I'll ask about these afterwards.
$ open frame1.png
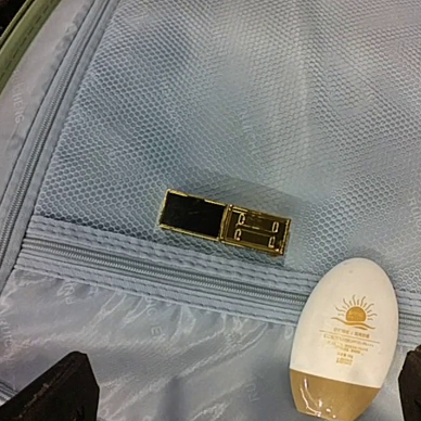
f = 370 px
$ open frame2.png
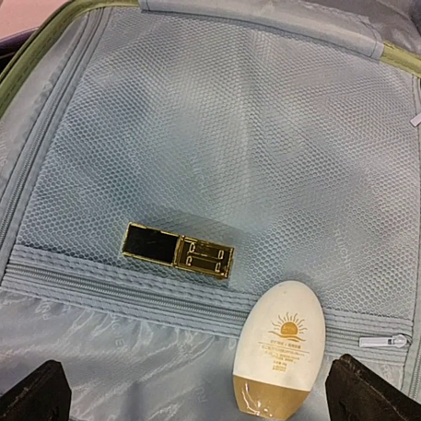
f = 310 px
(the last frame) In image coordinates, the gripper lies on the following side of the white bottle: left.
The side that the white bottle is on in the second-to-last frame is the right.
